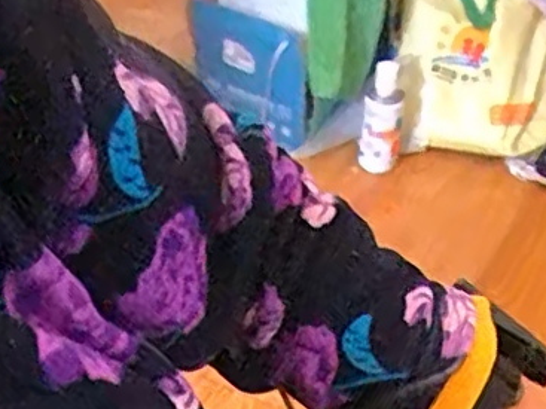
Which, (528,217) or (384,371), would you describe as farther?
(528,217)

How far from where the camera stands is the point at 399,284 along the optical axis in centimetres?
39.1

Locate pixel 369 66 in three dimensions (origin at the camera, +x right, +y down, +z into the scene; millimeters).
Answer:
(155, -222, 1358)

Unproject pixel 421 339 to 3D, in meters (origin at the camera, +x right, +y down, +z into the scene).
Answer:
(0.066, 0.061, 0.373)

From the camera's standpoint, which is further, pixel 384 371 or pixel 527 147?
pixel 527 147

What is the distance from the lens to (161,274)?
0.29 m

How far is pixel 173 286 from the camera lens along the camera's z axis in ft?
0.99

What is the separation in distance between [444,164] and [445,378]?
3.562 ft

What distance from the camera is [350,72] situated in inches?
53.53

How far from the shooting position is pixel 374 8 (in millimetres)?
1342

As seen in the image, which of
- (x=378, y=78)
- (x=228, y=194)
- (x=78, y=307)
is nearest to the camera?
(x=78, y=307)

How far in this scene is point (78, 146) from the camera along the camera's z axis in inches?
9.03

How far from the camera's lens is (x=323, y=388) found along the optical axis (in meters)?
0.38

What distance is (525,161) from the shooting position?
1.38 m

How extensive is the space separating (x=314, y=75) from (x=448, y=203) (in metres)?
0.32

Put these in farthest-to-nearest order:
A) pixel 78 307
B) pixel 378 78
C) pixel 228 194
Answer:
1. pixel 378 78
2. pixel 228 194
3. pixel 78 307

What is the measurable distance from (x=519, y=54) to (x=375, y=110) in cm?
30.9

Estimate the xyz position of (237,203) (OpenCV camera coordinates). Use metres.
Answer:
(-0.014, -0.001, 0.345)

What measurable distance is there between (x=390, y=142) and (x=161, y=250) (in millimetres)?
1121

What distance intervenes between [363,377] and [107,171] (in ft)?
0.59

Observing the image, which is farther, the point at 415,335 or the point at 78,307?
the point at 415,335

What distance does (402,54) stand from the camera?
1454 millimetres

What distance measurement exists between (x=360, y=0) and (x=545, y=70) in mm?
397
